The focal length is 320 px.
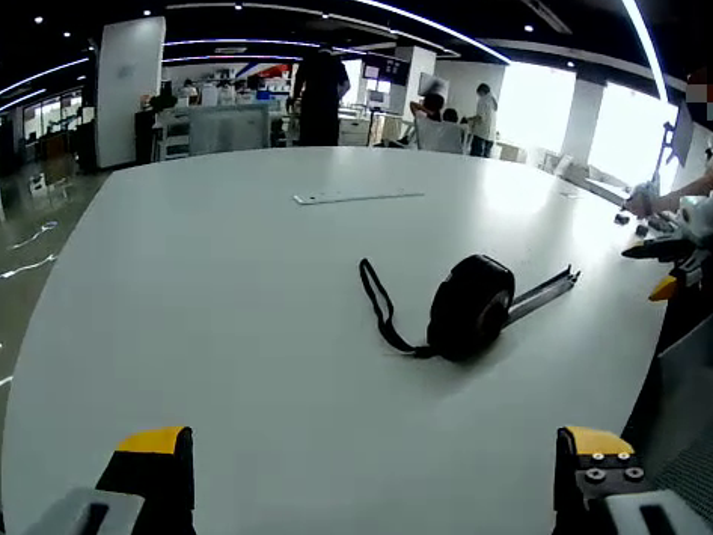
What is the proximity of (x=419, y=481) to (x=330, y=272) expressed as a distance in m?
0.259

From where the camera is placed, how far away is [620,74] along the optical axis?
3297mm

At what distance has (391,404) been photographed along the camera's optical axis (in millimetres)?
224

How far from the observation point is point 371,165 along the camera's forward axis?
95.9 cm

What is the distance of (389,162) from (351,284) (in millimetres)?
779

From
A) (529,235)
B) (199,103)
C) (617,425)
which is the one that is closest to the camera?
(617,425)

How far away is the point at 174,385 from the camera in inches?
8.32

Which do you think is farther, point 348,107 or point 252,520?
point 348,107

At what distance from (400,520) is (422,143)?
5.683 ft

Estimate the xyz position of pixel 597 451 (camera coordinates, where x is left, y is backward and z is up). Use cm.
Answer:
(-7.7, -6.8, -5.9)

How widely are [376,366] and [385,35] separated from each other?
7709mm

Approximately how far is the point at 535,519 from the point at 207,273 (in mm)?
397

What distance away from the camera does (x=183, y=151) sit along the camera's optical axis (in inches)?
103.17

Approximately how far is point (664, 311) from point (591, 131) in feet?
18.916

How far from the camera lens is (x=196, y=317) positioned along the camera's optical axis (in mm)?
283

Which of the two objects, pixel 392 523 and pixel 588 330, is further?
pixel 588 330

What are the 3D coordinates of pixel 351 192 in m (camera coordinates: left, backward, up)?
(0.012, -0.669, 0.161)

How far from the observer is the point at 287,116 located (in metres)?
3.173

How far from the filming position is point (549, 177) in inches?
64.63

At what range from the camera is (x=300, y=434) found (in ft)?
0.637

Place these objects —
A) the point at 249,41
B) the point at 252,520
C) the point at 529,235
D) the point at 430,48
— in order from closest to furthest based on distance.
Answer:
1. the point at 252,520
2. the point at 529,235
3. the point at 249,41
4. the point at 430,48

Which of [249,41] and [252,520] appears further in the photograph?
[249,41]

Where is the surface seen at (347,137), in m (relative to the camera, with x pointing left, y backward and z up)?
(0.133, -3.558, 1.535)
